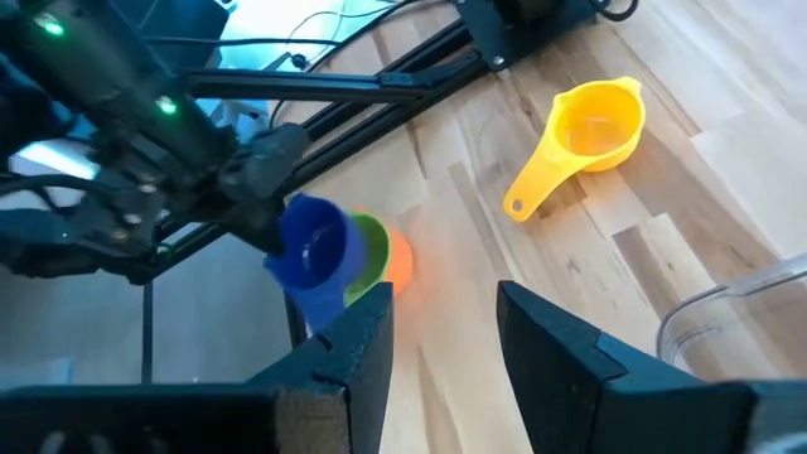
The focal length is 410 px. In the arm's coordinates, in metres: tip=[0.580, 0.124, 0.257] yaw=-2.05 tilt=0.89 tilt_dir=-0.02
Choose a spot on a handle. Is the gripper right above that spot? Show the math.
Handle: at (552, 164)
Where the gripper would land: (586, 368)
Error right in the picture ≈ 0.006 m, ignoring height (the point only appears left of the landing spot because of the viewpoint)
Error up in the picture ≈ 0.154 m
Picture right, in the arm's axes = (cos(yaw), sin(yaw)) = (cos(-2.05), sin(-2.05)) = (-0.461, -0.887)
Picture up, in the arm's axes = (-sin(yaw), cos(yaw)) = (0.887, -0.461)
Move = error right · picture right + error up · picture up = 0.006 · (-0.461, -0.887) + 0.154 · (0.887, -0.461) = (0.134, -0.076) m
Goal = tip + move = (0.580, 0.124) + (0.134, -0.076) = (0.714, 0.048) m
Distance to move = √(0.134² + (-0.076)²) = 0.154 m
Lined up (within 0.02 m)? 0.154 ≥ 0.02, so no
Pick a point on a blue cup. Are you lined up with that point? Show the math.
Blue cup: at (318, 266)
Where the gripper would land: (586, 368)
Error right in the picture ≈ -0.193 m
Error up in the picture ≈ 0.086 m
Picture right, in the arm's axes = (cos(yaw), sin(yaw)) = (cos(-2.05), sin(-2.05)) = (-0.461, -0.887)
Picture up, in the arm's axes = (-sin(yaw), cos(yaw)) = (0.887, -0.461)
Move = error right · picture right + error up · picture up = -0.193 · (-0.461, -0.887) + 0.086 · (0.887, -0.461) = (0.165, 0.132) m
Goal = tip + move = (0.580, 0.124) + (0.165, 0.132) = (0.745, 0.256) m
Distance to move = √(0.165² + 0.132²) = 0.211 m
Lined up (within 0.02 m)? 0.211 ≥ 0.02, so no
